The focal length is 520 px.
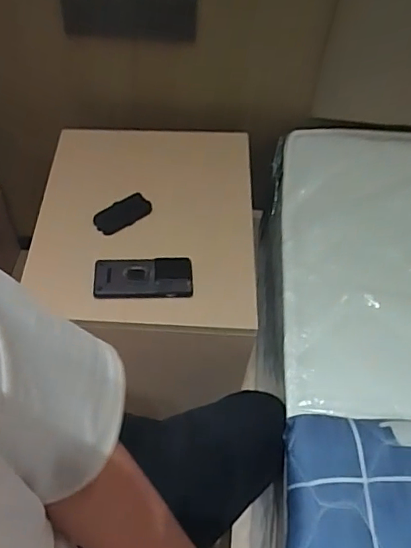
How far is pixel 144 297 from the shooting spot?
885 mm

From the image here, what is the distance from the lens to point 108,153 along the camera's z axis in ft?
3.483

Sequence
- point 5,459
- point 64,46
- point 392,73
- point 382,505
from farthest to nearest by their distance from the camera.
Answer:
point 392,73 > point 64,46 > point 382,505 > point 5,459

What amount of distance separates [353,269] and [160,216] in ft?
1.189

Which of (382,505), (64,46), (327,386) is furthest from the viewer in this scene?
(64,46)

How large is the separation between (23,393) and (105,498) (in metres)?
0.182

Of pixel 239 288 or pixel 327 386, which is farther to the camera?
pixel 239 288

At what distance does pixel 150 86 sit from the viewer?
127.6 centimetres

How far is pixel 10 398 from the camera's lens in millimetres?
273

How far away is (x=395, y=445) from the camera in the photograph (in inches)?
26.57

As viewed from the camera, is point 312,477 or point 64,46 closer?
point 312,477

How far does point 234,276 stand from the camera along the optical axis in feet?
3.051

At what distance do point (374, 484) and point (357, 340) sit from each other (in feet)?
0.862

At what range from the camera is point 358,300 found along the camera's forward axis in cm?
91.0

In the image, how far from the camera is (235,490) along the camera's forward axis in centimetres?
74.4

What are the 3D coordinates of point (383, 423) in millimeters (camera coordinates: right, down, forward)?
(229, 201, 712)

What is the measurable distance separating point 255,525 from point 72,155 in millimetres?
755

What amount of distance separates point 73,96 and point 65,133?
32.6 centimetres

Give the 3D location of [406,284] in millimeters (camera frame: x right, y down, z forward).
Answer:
(328, 24, 936)

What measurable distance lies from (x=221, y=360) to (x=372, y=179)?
462 mm

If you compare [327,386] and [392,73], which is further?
[392,73]

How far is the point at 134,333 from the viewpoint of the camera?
2.861ft

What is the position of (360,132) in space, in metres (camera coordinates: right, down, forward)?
(0.311, -0.288, 1.188)
